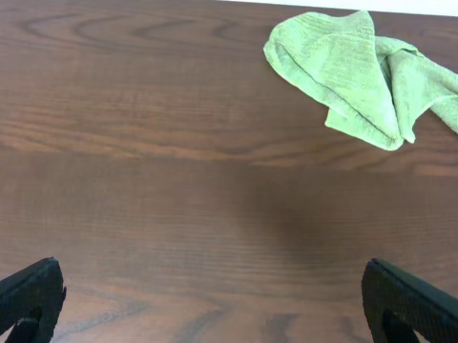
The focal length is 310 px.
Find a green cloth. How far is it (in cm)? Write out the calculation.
Position in the image: (364, 72)
Opposite edges: (357, 137), (416, 48)
Size in the image = √((416 - 357)² + (137 - 48)²) = 107 px
Actual size ≈ 15.9 cm
Distance = focal length · actual size / size in the image = 310 · 15.9 / 107 = 46.1 cm
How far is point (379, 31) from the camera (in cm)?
55.3
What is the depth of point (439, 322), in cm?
6.5
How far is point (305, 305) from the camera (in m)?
0.334
